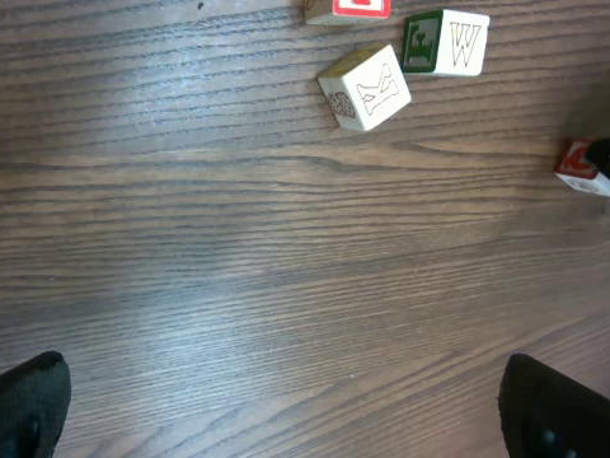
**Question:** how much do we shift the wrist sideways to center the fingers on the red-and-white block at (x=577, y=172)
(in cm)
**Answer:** Approximately 21 cm to the right.

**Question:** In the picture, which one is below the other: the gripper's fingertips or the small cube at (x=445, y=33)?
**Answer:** The gripper's fingertips appear below the small cube at (x=445, y=33) in the picture.

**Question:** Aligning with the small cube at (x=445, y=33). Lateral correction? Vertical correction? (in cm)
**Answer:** The offset is 8 cm to the right and 7 cm up.

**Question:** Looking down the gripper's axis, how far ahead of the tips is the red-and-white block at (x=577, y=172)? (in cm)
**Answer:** Looks like 21 cm.

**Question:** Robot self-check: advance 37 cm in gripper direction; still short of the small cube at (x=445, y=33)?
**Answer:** no

